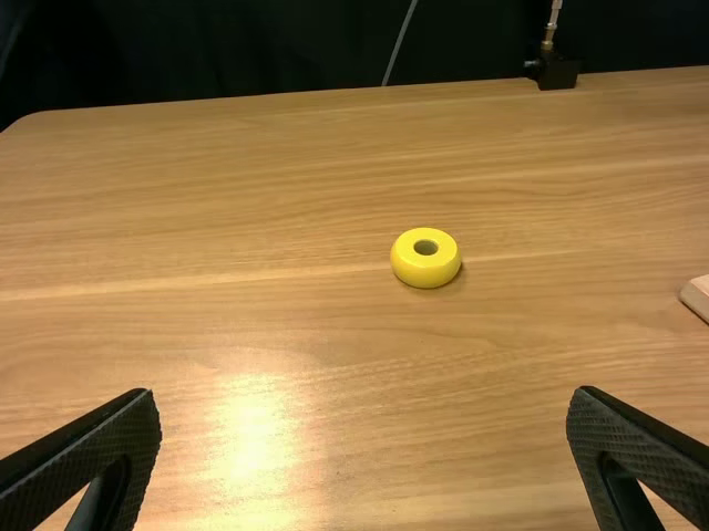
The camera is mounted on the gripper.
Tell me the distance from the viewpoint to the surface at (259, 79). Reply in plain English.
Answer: It's 700 millimeters away.
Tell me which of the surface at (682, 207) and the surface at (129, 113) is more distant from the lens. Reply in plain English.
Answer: The surface at (129, 113) is the farther one.
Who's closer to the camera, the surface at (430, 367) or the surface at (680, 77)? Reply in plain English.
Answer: The surface at (430, 367).
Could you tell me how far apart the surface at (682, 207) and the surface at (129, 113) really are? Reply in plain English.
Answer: The distance is about 606 millimeters.
